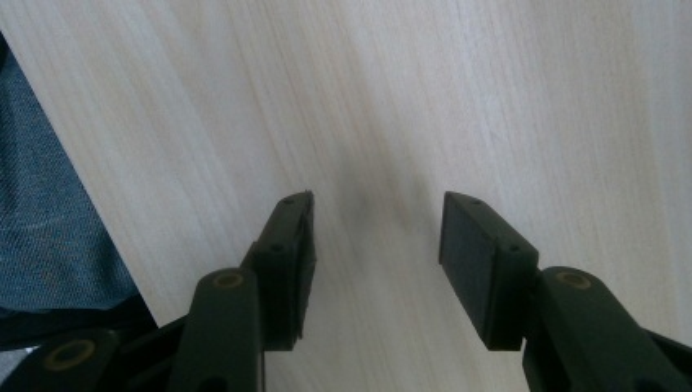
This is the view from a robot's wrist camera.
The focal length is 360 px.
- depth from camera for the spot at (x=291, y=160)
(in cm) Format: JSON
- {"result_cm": 12.4}
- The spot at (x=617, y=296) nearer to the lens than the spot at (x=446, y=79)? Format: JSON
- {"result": false}
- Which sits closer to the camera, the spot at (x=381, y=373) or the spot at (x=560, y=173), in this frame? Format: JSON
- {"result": "spot at (x=560, y=173)"}
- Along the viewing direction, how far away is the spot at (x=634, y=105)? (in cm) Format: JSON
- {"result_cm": 11.5}
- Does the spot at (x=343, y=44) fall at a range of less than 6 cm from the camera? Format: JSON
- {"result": false}
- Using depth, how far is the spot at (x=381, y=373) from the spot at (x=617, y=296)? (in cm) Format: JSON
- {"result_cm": 9.7}
